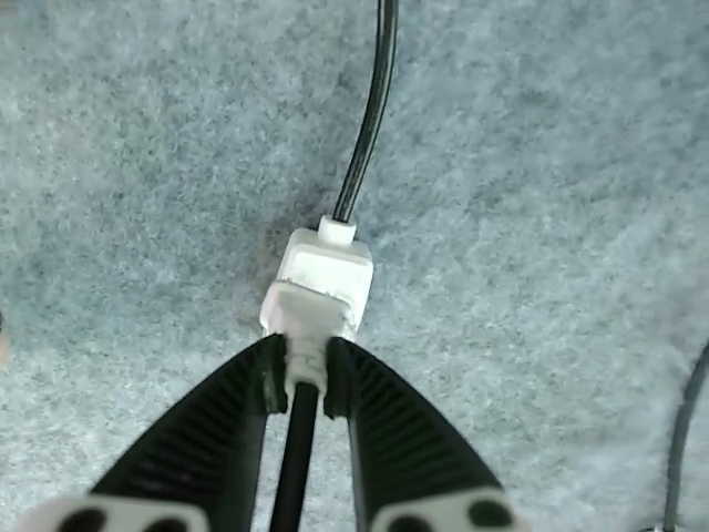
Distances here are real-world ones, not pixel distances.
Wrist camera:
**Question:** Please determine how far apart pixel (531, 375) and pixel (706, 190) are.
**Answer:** roughly 11.3 cm

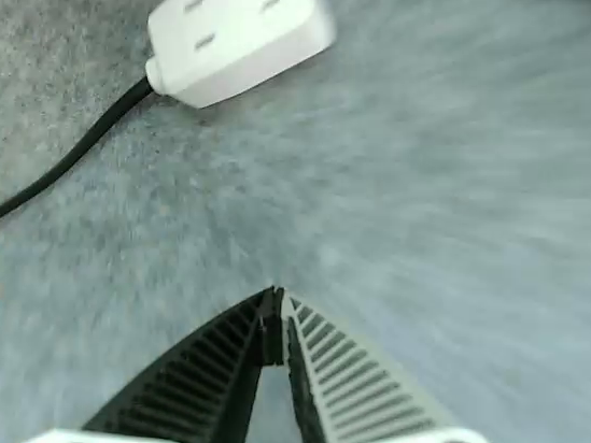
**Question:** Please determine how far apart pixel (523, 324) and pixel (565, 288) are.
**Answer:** roughly 1.5 cm

